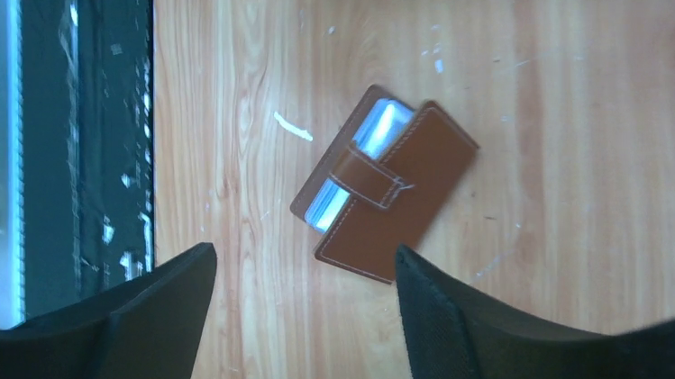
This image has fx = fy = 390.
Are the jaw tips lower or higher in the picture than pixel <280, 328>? higher
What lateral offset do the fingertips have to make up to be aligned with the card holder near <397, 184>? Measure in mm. 50 mm to the right
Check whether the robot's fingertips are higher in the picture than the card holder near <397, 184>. no
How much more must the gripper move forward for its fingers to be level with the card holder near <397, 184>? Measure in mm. around 63 mm
